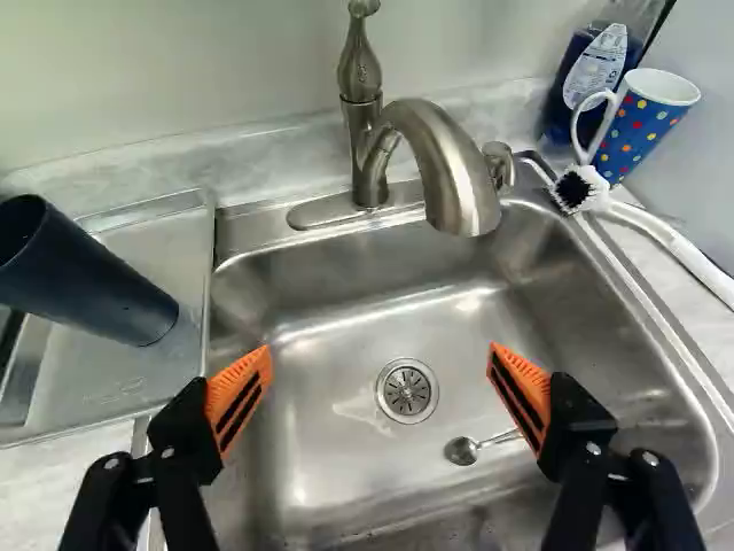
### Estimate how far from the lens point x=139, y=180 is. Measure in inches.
Roughly 15.6 in.

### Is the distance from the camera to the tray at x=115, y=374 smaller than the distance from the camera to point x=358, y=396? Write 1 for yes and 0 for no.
1

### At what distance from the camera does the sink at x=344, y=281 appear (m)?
0.496 m, roughly.

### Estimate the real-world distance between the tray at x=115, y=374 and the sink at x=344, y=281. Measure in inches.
They're about 12.8 in apart.

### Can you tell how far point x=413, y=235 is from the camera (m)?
Roughly 0.449 m from the viewpoint.

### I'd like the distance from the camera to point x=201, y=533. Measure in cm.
Depth: 8.0 cm.

